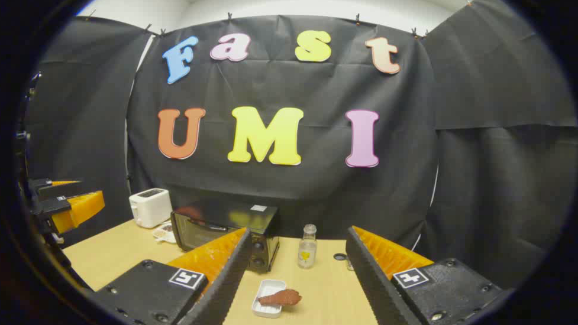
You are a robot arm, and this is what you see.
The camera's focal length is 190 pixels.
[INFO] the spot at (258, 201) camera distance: 89.4 cm
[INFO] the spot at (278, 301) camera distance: 33.0 cm
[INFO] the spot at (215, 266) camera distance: 8.9 cm
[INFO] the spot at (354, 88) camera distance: 83.0 cm
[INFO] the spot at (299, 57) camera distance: 85.1 cm
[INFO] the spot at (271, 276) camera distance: 50.1 cm
